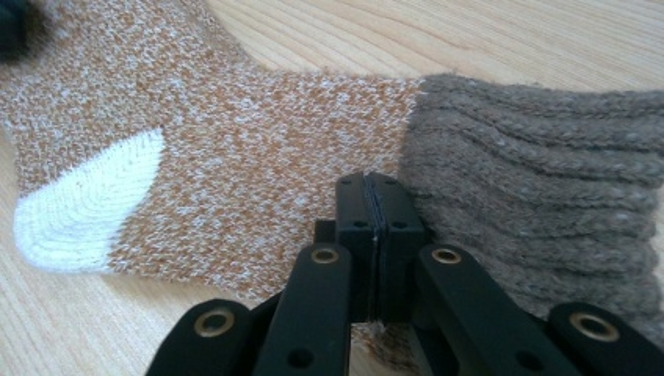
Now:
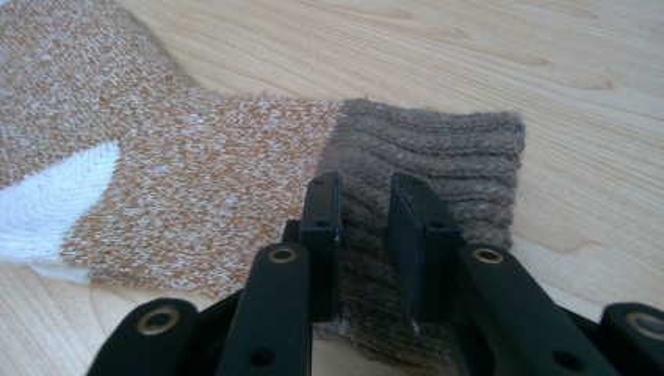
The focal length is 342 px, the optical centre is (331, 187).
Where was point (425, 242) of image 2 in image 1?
on the gripper
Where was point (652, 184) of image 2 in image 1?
out of view
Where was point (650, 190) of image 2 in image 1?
out of view
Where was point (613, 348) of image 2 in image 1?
on the gripper
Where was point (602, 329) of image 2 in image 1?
on the gripper
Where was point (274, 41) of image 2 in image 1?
out of view
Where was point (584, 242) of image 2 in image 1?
out of view
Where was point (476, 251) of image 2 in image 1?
on the gripper
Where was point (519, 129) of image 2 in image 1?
out of view
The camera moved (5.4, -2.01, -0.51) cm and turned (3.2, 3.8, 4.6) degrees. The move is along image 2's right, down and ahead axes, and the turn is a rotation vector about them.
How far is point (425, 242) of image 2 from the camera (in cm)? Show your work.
Same point in image 1: it moves with the camera, so can't triangulate
Estimated depth ≈ 7.3 cm
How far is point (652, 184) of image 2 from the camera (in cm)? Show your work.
Same point in image 1: out of view, so can't triangulate
Estimated depth ≈ 14.6 cm
